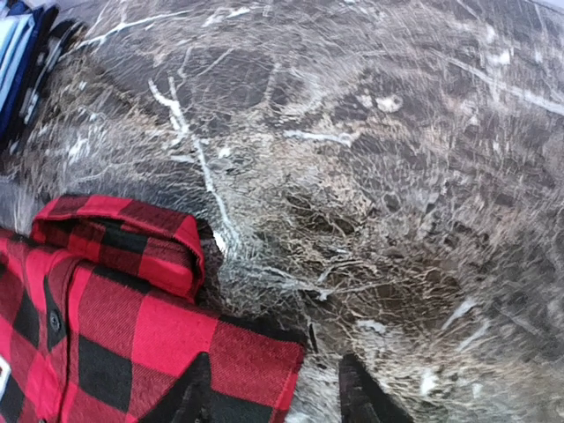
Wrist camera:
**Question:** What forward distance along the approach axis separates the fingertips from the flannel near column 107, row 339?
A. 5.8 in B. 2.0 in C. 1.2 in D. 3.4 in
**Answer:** C

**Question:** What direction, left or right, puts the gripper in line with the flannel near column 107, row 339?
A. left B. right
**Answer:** A

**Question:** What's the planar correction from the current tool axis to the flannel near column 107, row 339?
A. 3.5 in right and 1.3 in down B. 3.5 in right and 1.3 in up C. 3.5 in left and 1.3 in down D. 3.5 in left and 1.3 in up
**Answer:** C

